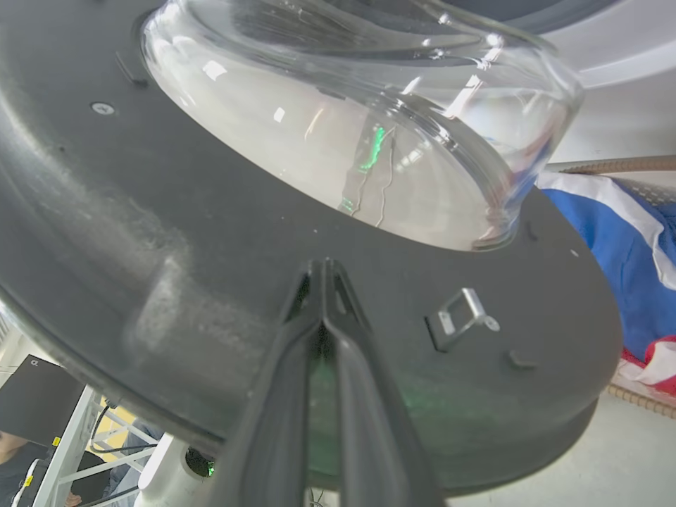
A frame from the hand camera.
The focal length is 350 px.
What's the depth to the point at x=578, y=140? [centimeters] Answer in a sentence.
The point at x=578, y=140 appears at a camera distance of 49 cm.
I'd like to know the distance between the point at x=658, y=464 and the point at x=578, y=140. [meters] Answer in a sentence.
The actual distance between the point at x=658, y=464 and the point at x=578, y=140 is close to 0.42 m.
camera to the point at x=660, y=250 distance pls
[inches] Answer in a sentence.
From the lens, the point at x=660, y=250 is about 16 in away.
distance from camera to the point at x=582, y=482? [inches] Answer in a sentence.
Relative to the camera, the point at x=582, y=482 sits at a depth of 19 in.
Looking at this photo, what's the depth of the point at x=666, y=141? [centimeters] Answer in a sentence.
The point at x=666, y=141 lies at roughly 42 cm from the camera.
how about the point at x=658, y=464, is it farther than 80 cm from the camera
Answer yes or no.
No
